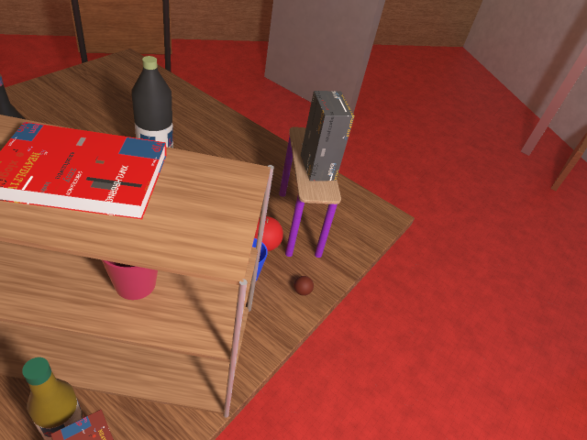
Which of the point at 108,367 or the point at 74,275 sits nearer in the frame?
the point at 74,275

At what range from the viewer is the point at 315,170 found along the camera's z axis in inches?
38.05

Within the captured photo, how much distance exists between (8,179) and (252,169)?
0.314 m

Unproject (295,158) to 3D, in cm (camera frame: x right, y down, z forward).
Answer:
(0.5, -13.7, 103.6)

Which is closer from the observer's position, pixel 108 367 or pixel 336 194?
pixel 108 367

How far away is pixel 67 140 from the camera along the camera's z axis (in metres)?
0.641

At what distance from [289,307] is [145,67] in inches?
23.72

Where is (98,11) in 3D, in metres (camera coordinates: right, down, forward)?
(-0.860, -0.920, 2.068)

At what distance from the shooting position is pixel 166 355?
2.843ft

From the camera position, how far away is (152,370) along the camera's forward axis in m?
0.842

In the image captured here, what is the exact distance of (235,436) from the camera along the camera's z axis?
5.296 ft

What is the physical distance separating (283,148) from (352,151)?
159.2 cm

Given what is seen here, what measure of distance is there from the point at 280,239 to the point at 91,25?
164.0cm

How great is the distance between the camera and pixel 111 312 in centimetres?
70.3

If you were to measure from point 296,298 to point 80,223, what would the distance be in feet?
1.769

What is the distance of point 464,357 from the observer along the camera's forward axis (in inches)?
78.00

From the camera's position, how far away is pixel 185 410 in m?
0.809

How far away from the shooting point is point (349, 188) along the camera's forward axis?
1.302 meters

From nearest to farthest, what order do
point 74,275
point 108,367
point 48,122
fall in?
1. point 74,275
2. point 108,367
3. point 48,122

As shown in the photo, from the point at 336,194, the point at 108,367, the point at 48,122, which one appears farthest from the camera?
the point at 48,122

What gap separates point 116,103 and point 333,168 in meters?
0.799

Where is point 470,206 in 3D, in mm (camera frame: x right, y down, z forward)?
(1026, -77, 2710)
